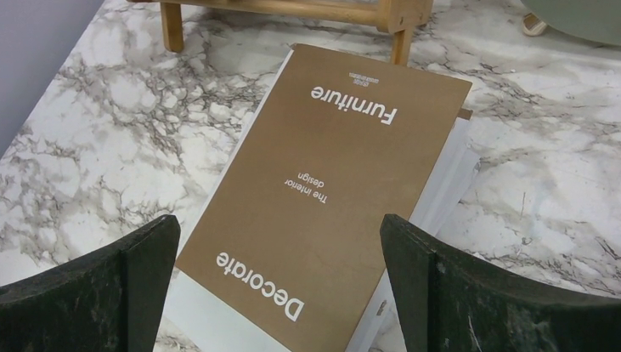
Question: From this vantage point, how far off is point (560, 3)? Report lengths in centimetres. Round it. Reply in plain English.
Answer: Looking through the camera, point (560, 3) is about 33 cm away.

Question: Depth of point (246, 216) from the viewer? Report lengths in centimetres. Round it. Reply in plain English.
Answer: From the lens, point (246, 216) is about 29 cm away.

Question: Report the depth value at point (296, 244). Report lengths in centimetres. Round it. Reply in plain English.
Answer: From the lens, point (296, 244) is about 26 cm away.

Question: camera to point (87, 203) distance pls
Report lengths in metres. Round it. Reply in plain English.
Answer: The distance between the lens and point (87, 203) is 0.50 m.

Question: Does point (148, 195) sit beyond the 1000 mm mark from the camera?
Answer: no

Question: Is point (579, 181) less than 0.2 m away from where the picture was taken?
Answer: no

